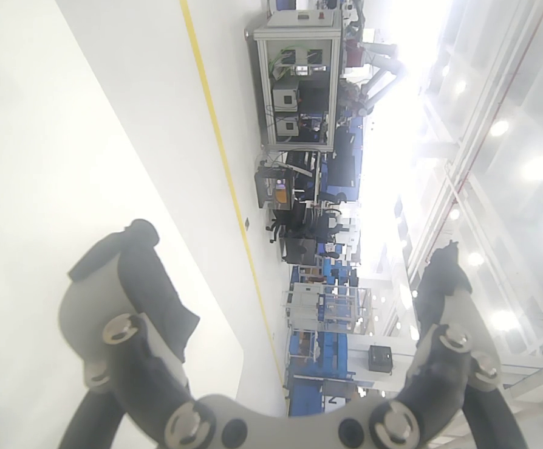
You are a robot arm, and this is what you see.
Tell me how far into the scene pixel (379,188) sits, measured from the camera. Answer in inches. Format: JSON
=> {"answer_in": 241.4}
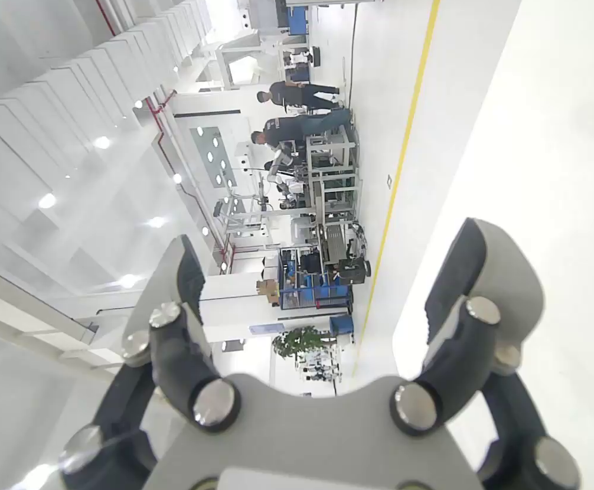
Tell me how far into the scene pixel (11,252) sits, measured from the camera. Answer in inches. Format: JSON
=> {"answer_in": 115.2}
